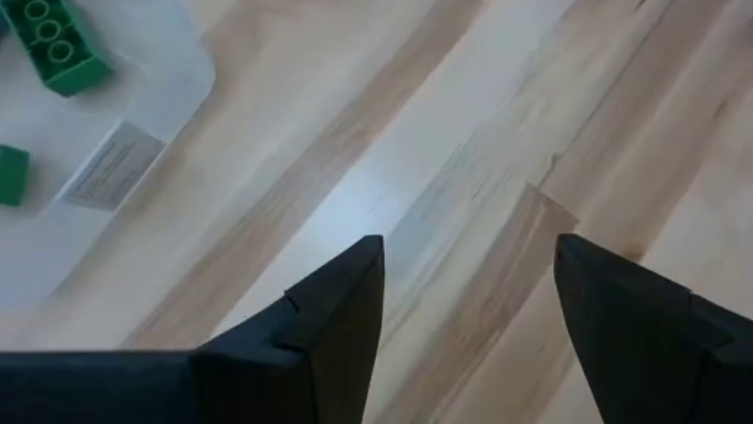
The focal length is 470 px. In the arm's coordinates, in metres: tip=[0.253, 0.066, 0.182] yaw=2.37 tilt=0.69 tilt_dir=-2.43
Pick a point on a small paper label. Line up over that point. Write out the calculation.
Small paper label: at (105, 171)
Where the gripper would land: (423, 308)
Gap right in the picture ~ -0.168 m
Gap up in the picture ~ 0.064 m
Picture right, in the arm's axes = (cos(yaw), sin(yaw)) = (cos(2.37), sin(2.37)) = (-0.717, 0.697)
Picture up, in the arm's axes = (-sin(yaw), cos(yaw)) = (-0.697, -0.717)
Move = gap right * picture right + gap up * picture up = -0.168 * (-0.717, 0.697) + 0.064 * (-0.697, -0.717) = (0.076, -0.163) m
New position = tip + move = (0.253, 0.066) + (0.076, -0.163) = (0.329, -0.097) m
Distance to move = sqrt(0.076**2 + (-0.163)**2) = 0.180 m
Lined up before moving (within 0.02 m)? 0.180 >= 0.02, so no
